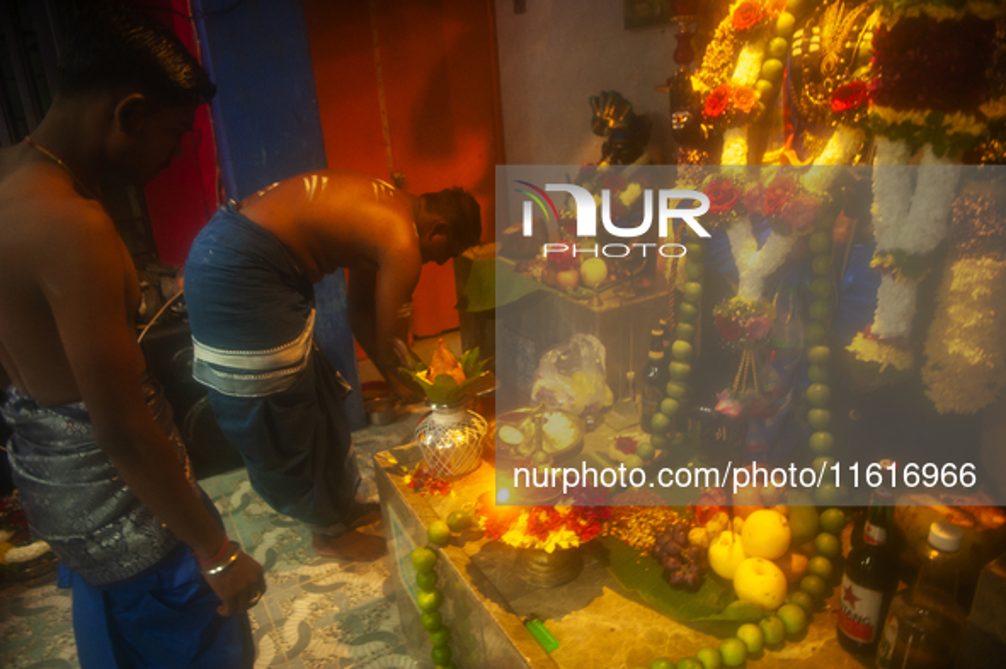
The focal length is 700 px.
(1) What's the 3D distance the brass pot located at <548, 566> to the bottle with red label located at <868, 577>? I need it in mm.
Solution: ~533 millimeters
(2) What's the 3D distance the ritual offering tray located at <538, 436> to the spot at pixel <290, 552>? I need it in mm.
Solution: ~1129 millimeters
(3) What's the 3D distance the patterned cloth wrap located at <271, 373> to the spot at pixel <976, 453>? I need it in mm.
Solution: ~1687 millimeters
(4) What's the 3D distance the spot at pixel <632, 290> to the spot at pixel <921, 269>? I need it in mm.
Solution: ~1271 millimeters
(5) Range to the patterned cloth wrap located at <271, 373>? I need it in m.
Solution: ~1.954 meters
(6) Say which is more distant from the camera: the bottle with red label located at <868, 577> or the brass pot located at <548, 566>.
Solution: The brass pot
